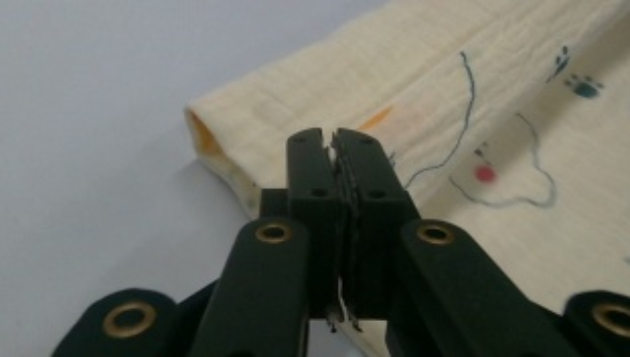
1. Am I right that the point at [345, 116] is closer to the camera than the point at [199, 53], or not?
Yes
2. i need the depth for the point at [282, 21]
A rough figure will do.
Its depth is about 226 mm.
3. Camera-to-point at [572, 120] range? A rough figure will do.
201 mm from the camera.
